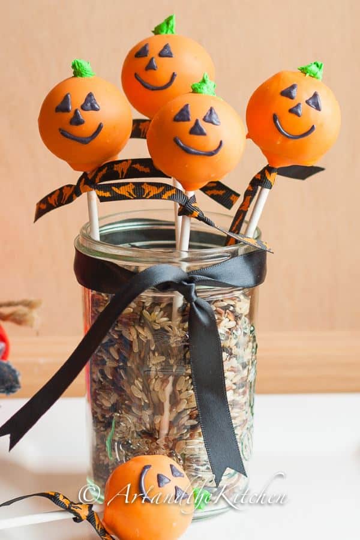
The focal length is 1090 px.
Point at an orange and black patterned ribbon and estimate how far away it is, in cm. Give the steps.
Pixel: (123, 174)
Edges: (36, 204), (238, 194)
Size in pixels = sqrt((238 - 36)^2 + (204 - 194)^2) = 202 px
True size ≈ 9.0 cm
Distance from the camera = focal length * true size / size in pixels = 1090 * 9.0 / 202 = 48.6 cm
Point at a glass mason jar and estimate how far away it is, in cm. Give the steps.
Pixel: (162, 355)
Edges: (159, 211), (195, 516)
Size in pixels = sqrt((195 - 159)^2 + (516 - 211)^2) = 307 px
True size ≈ 13.9 cm
Distance from the camera = focal length * true size / size in pixels = 1090 * 13.9 / 307 = 49.4 cm
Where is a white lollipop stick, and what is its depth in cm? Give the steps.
Pixel: (175, 309)
Edges: (162, 437), (189, 192)
Size in pixels = sqrt((189 - 162)^2 + (437 - 192)^2) = 246 px
True size ≈ 10.8 cm
Distance from the camera = focal length * true size / size in pixels = 1090 * 10.8 / 246 = 47.9 cm
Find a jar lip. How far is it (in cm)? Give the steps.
Pixel: (153, 252)
Edges: (76, 237), (258, 237)
Size in pixels = 258 - 76 = 182 px
True size ≈ 8.1 cm
Distance from the camera = focal length * true size / size in pixels = 1090 * 8.1 / 182 = 48.5 cm
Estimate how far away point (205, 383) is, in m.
0.478
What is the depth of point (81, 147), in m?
0.461
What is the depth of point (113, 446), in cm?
50.6
